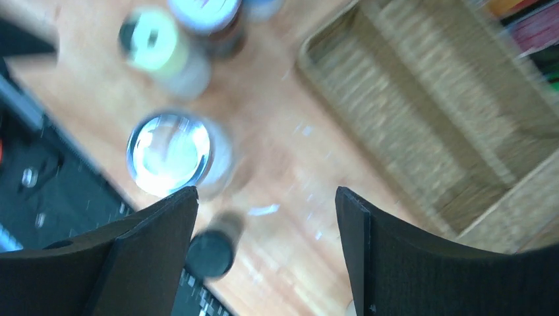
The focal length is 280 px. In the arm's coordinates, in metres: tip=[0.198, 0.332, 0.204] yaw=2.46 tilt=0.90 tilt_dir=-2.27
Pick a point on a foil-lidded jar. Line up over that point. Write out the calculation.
Foil-lidded jar: at (179, 151)
Spot straight below the gripper: (269, 177)
Gap right in the picture ≈ -0.073 m
Gap up in the picture ≈ 0.026 m
Picture right, in the arm's axes = (cos(yaw), sin(yaw)) = (cos(2.46), sin(2.46)) = (-0.777, 0.630)
Picture up, in the arm's axes = (-sin(yaw), cos(yaw)) = (-0.630, -0.777)
Move = gap right * picture right + gap up * picture up = -0.073 * (-0.777, 0.630) + 0.026 * (-0.630, -0.777) = (0.040, -0.066) m
Goal = tip + move = (0.198, 0.332) + (0.040, -0.066) = (0.238, 0.266) m
Length of the move = sqrt(0.040^2 + (-0.066)^2) = 0.077 m
Lined up before moving (within 0.02 m)? 0.077 >= 0.02, so no
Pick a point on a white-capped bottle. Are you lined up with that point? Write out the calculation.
White-capped bottle: at (161, 52)
Spot straight below the gripper: (269, 177)
Gap right in the picture ≈ -0.086 m
Gap up in the picture ≈ 0.106 m
Picture right, in the arm's axes = (cos(yaw), sin(yaw)) = (cos(2.46), sin(2.46)) = (-0.777, 0.630)
Picture up, in the arm's axes = (-sin(yaw), cos(yaw)) = (-0.630, -0.777)
Move = gap right * picture right + gap up * picture up = -0.086 * (-0.777, 0.630) + 0.106 * (-0.630, -0.777) = (0.000, -0.137) m
Goal = tip + move = (0.198, 0.332) + (0.000, -0.137) = (0.198, 0.195) m
Length of the move = sqrt(0.000^2 + (-0.137)^2) = 0.137 m
Lined up (within 0.02 m)? 0.137 >= 0.02, so no
